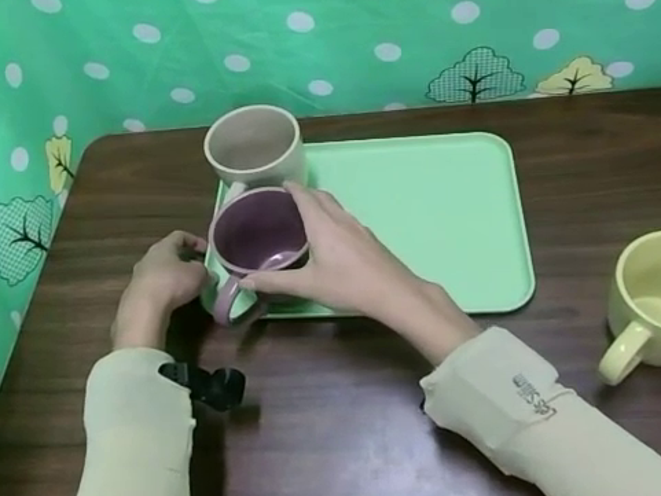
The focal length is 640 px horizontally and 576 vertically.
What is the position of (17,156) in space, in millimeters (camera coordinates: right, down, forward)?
(-310, -101, 628)

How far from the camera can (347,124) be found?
28.79 inches

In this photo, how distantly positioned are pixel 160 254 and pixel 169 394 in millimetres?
158

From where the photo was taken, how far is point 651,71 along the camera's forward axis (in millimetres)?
651

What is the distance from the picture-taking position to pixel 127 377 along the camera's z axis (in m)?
0.45

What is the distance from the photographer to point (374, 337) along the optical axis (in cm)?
58.1

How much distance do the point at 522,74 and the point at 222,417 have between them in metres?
0.47

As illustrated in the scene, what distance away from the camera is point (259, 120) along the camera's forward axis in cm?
58.4

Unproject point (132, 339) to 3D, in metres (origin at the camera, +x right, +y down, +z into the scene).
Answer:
(-0.145, 0.073, 0.485)

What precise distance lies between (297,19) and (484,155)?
0.791ft

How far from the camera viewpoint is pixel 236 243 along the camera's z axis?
1.900 ft

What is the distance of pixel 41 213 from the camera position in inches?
26.77

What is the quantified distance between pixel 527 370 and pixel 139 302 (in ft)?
0.94

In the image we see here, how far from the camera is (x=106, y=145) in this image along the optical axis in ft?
2.57

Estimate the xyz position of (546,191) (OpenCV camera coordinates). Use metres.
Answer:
(0.207, -0.061, 0.610)

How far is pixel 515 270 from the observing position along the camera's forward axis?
57.5cm

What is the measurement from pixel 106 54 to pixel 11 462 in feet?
1.42
